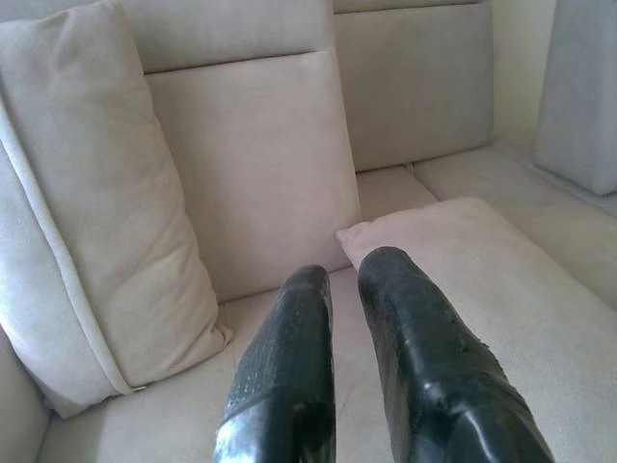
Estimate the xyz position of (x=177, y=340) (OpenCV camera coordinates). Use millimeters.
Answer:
(-188, 150, 561)

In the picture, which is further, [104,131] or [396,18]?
[396,18]

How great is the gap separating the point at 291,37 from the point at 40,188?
1.391ft

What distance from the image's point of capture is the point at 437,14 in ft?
3.198

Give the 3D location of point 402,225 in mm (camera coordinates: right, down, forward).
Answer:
(150, -18, 621)

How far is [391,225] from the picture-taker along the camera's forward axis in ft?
2.068

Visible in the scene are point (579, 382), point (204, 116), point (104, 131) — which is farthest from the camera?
point (204, 116)

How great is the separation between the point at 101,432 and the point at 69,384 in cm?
7.9

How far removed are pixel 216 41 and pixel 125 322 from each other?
432 mm

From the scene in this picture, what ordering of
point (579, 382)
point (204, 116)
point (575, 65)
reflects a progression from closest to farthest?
point (579, 382) < point (204, 116) < point (575, 65)

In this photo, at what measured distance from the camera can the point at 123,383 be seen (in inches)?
21.24

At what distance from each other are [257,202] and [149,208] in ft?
0.614

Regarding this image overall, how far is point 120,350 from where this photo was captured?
0.526m

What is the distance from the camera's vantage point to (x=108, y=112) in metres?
0.485

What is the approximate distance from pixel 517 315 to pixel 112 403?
55.8 cm

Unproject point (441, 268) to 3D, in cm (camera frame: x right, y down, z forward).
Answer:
(17.7, 4.3, 52.0)

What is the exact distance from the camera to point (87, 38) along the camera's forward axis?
1.533 feet

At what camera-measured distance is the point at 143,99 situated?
52.5cm

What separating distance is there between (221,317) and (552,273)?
1.656 ft

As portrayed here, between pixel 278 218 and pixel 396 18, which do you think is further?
pixel 396 18

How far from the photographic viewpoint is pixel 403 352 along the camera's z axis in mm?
63

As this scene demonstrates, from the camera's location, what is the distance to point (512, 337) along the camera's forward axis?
42.5 centimetres
